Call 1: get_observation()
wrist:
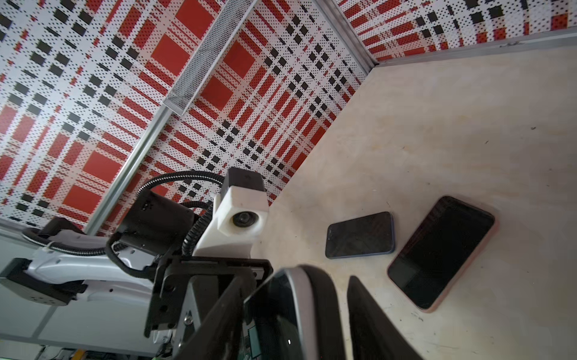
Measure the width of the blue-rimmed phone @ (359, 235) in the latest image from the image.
7.1 centimetres
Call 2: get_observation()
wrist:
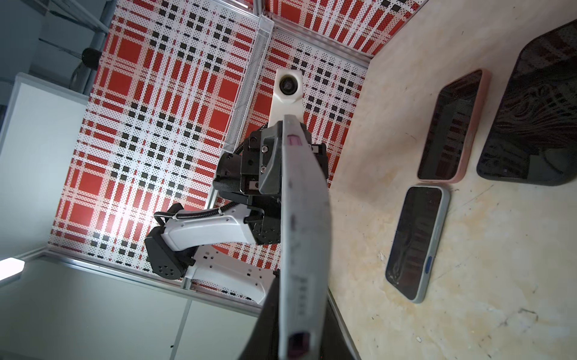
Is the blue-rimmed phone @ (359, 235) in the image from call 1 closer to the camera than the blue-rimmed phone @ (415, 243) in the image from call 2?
No
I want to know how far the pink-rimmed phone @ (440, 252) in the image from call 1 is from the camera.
27.4 centimetres
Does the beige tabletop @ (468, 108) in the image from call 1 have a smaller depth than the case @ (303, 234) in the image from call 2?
No
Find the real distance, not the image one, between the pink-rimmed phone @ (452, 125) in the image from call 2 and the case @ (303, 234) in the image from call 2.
33.3 centimetres
